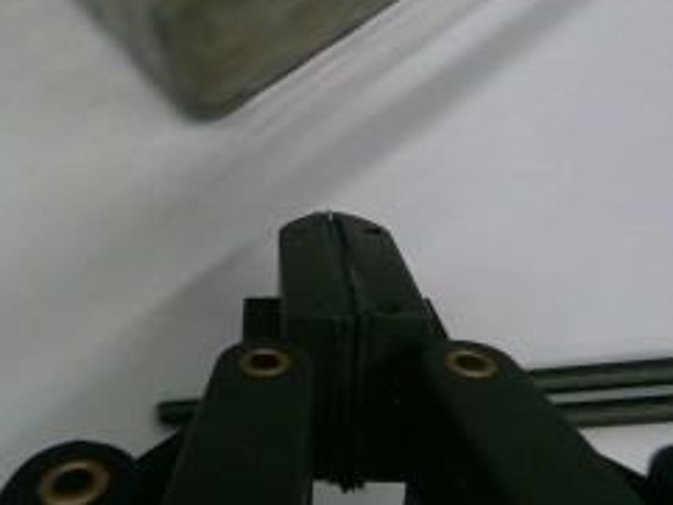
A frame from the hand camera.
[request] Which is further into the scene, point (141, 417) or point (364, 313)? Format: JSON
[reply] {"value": "point (141, 417)"}
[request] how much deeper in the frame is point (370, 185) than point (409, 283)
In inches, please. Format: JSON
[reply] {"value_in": 2.1}
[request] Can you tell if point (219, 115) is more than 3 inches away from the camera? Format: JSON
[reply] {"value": true}
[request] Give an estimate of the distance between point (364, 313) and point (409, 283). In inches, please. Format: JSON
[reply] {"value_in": 0.4}
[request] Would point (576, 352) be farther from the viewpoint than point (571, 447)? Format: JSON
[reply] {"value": true}
